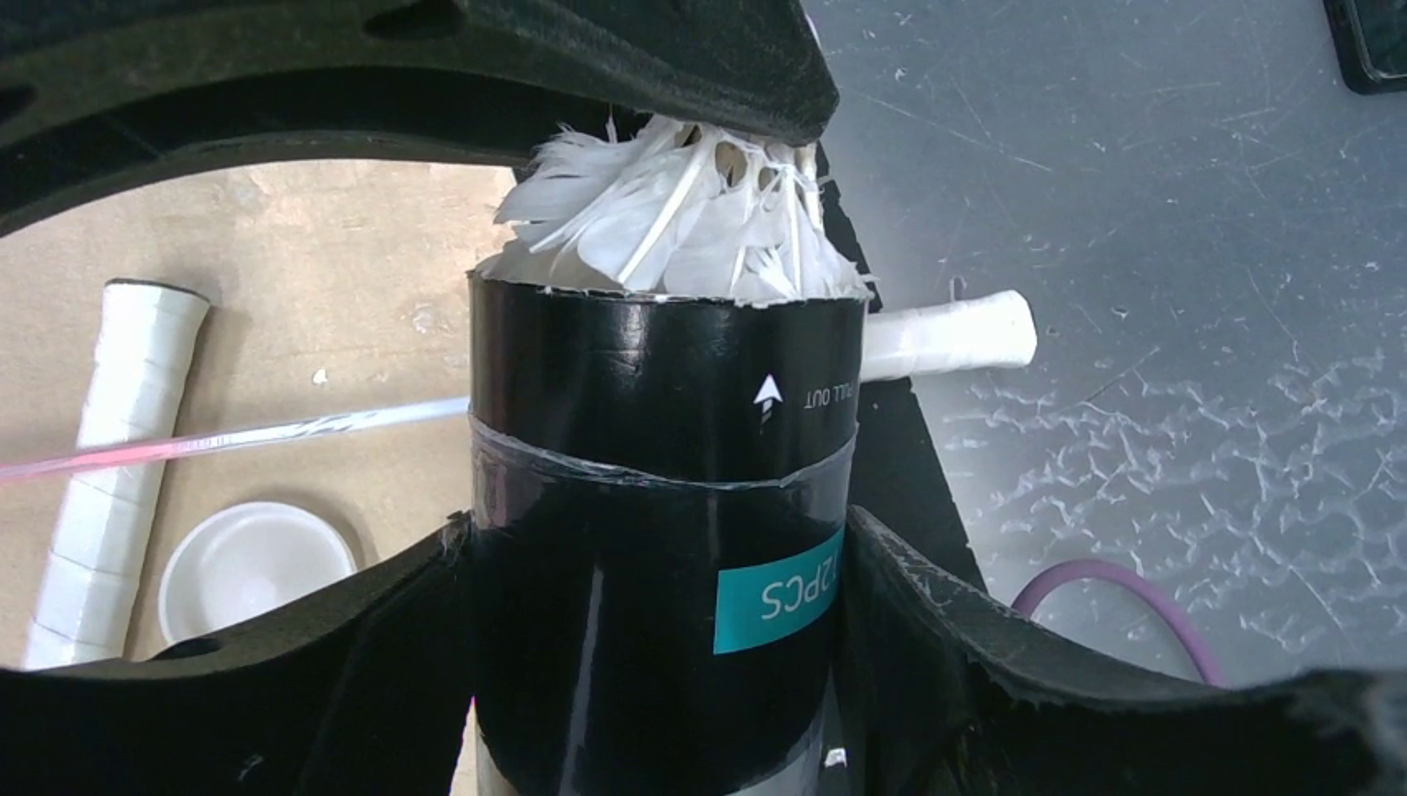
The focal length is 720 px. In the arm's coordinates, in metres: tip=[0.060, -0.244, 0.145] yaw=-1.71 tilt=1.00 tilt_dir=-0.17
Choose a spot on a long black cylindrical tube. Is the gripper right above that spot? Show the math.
Long black cylindrical tube: pixel (664, 498)
Spot straight below the gripper: (676, 525)
Offset right in the picture: about -0.002 m
Offset up in the picture: about 0.003 m
Picture right, in the arm's axes = (cos(yaw), sin(yaw)) = (cos(-1.71), sin(-1.71)) = (-0.139, -0.990)
Picture up, in the arm's axes = (-sin(yaw), cos(yaw)) = (0.990, -0.139)
Move = offset right * picture right + offset up * picture up = -0.002 * (-0.139, -0.990) + 0.003 * (0.990, -0.139) = (0.003, 0.002) m
Goal = tip + move = (0.060, -0.244) + (0.003, 0.002) = (0.063, -0.242) m
Distance to move = sqrt(0.003^2 + 0.002^2) = 0.004 m
Lined up (within 0.02 m)? 0.004 < 0.02, so yes
